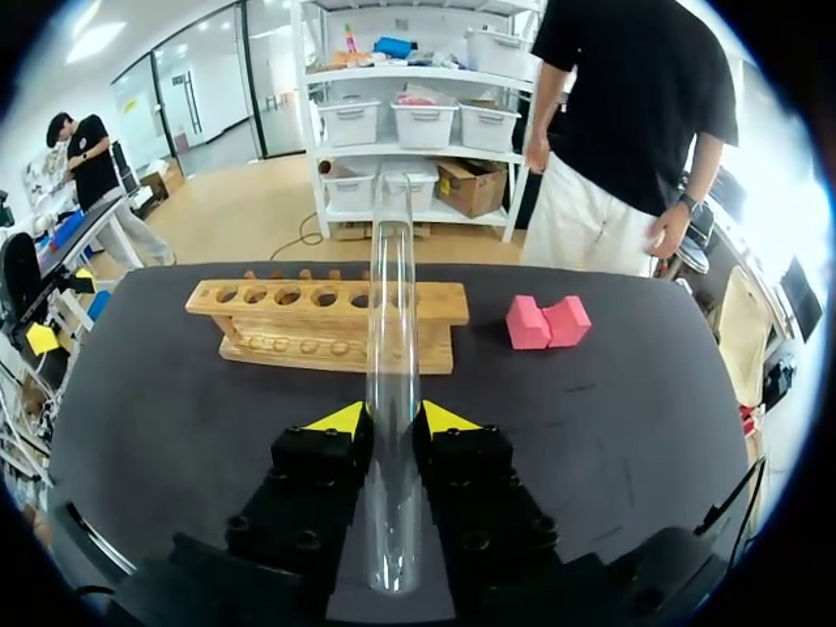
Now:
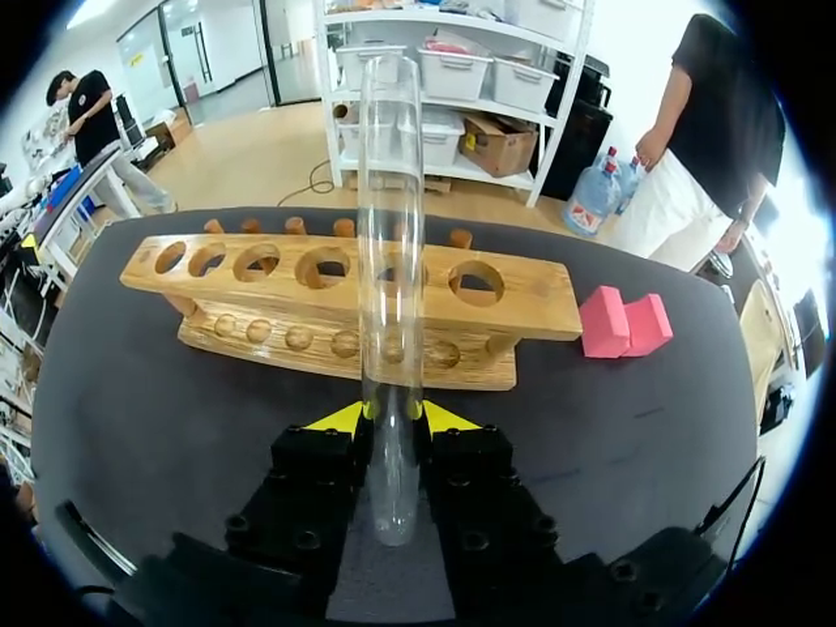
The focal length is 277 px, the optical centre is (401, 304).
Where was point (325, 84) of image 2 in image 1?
[309, 139]
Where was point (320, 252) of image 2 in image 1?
[323, 289]
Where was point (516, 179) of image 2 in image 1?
[491, 217]
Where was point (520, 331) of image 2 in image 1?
[429, 320]
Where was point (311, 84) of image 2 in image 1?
[295, 136]
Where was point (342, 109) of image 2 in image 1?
[326, 164]
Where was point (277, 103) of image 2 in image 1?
[264, 156]
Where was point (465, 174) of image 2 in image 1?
[442, 218]
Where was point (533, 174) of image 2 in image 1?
[506, 210]
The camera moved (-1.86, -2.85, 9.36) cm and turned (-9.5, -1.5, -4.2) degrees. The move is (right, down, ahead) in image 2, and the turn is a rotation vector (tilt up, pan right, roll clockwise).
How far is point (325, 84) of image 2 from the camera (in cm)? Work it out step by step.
Same point in image 1: (309, 139)
Lens distortion: too large to triangulate
Estimated depth ≈ 92.8 cm
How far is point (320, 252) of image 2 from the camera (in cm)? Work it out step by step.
Same point in image 1: (323, 289)
Lens distortion: small
With the camera's turn undone = (323, 289) rotated by (9.5, 1.5, 4.2) degrees = (332, 237)
Parallax in y = 237 - 252 = -15 px
Pixels from centre = 237 - 304 = -67 px
Depth = (focal length * move down - pixels from centre * move ahead) / parallax = (277 * (-2.85) - (-67) * 9.36) / (-15) = (-789.45 - (-627.12)) / (-15) = -162.33 / (-15) = 10.8 cm
